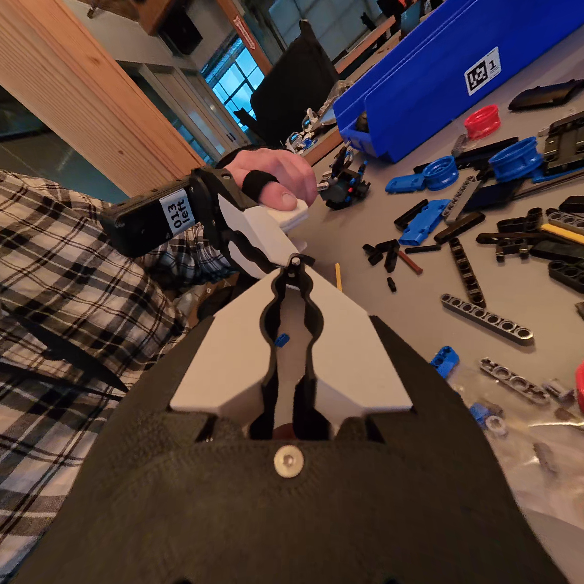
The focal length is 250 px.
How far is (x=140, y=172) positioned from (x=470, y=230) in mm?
742

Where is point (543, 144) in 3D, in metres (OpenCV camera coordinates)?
(0.223, -0.131, 0.218)

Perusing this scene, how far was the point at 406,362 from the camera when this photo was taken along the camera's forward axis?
0.250ft

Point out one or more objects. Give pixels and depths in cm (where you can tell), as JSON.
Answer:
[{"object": "clear bag", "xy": [521, 442]}, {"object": "red wheel", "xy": [580, 387], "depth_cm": 9.8}]

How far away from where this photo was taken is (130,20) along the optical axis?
11.679 feet

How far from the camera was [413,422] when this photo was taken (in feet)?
0.198

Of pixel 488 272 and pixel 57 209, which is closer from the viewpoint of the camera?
pixel 488 272

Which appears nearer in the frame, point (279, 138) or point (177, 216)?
point (177, 216)

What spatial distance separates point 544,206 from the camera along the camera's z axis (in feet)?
0.587

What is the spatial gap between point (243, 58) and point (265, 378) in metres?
6.915

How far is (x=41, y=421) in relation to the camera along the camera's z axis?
0.205 m

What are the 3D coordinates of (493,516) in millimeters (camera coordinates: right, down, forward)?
(38, 42, 46)

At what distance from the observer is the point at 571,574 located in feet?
0.280

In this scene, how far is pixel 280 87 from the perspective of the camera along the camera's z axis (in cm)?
98.6

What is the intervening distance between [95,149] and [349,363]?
0.825 meters

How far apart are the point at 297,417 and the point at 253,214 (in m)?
0.156

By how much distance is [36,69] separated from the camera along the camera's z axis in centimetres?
51.4

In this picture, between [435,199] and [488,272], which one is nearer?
[488,272]
